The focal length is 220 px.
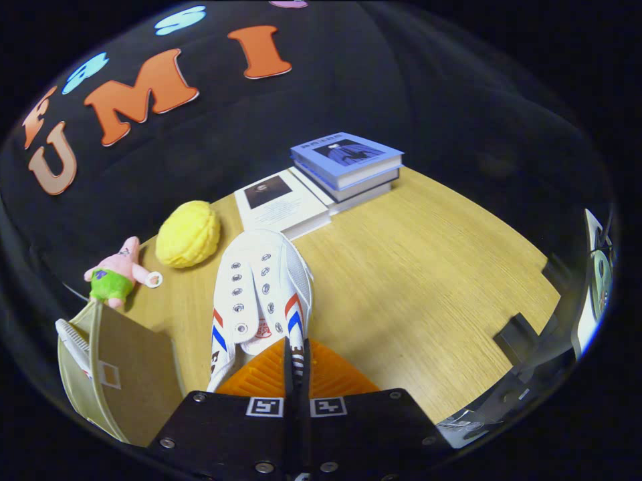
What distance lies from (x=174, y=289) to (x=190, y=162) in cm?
47.4

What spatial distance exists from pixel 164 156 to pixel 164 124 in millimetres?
126

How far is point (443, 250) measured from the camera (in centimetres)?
30.4

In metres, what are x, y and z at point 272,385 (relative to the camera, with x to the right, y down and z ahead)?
(-0.021, 0.077, 0.079)

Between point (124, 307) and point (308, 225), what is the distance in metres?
0.478

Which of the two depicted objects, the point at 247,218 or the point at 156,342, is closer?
the point at 156,342

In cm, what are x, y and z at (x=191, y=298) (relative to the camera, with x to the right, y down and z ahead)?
(-22.9, 11.8, 33.0)

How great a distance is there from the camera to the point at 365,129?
2.386 feet

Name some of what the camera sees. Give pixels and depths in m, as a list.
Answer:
- open box (132,361): 0.145 m

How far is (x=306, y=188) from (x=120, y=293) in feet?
1.649

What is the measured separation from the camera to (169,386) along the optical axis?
0.174m

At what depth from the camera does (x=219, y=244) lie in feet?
1.446

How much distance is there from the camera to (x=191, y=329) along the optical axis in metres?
0.279

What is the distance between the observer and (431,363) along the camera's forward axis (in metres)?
0.183

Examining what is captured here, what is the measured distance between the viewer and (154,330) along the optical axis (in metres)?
0.280

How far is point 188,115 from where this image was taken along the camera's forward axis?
1.544ft

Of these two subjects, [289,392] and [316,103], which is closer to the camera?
[289,392]

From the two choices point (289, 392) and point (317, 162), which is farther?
point (317, 162)
